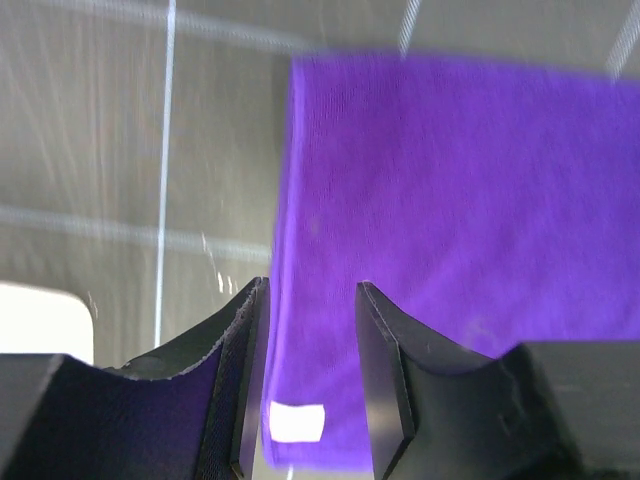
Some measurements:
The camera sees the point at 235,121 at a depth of 19.2 centimeters.
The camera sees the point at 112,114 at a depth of 18.8 centimeters.
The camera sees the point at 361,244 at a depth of 22.3 centimeters.
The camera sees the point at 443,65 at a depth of 18.5 centimeters.
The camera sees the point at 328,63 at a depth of 18.2 centimeters.
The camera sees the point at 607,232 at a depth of 22.6 centimeters.
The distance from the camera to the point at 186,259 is 22.2 centimeters.
